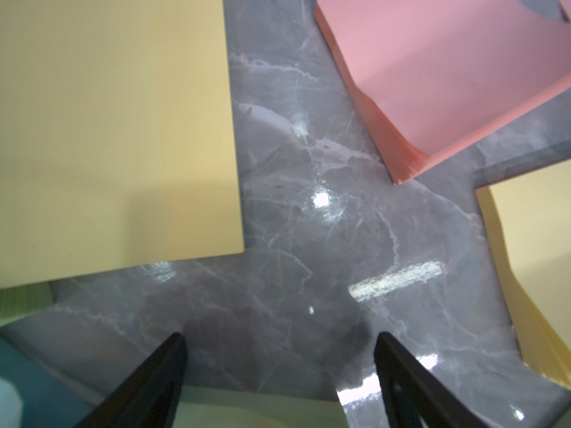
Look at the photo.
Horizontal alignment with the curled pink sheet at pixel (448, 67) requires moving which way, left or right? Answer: Relative to the gripper, the curled pink sheet at pixel (448, 67) is on the right.
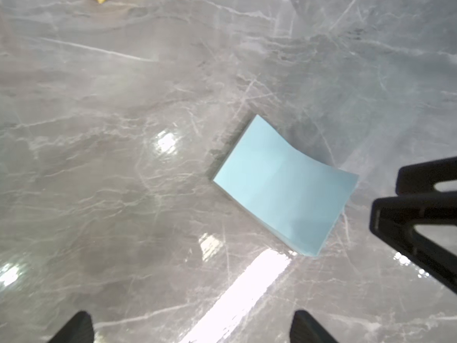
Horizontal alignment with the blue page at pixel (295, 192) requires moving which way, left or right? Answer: Relative to the gripper, the blue page at pixel (295, 192) is on the right.
